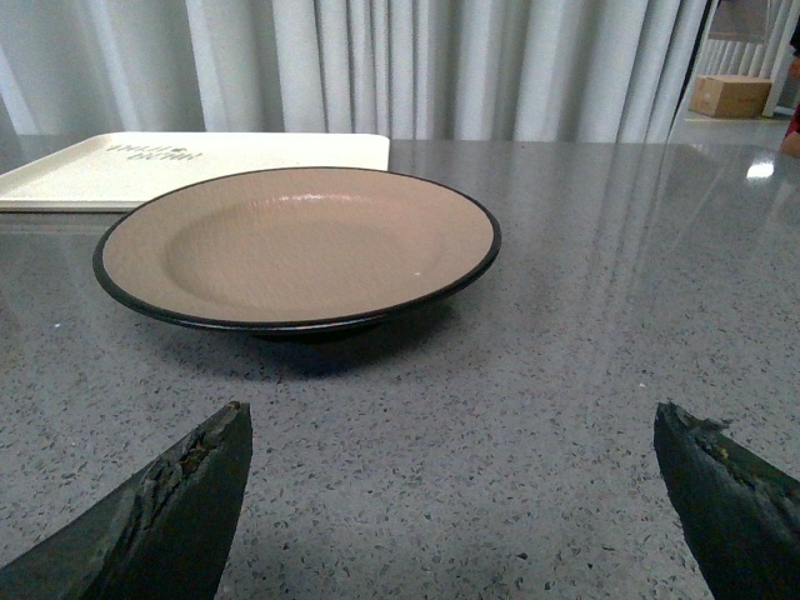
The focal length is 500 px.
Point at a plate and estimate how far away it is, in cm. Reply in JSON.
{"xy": [276, 253], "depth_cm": 32.4}
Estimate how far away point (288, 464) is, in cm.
19.9
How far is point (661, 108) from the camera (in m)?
0.69
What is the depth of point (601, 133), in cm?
70.6
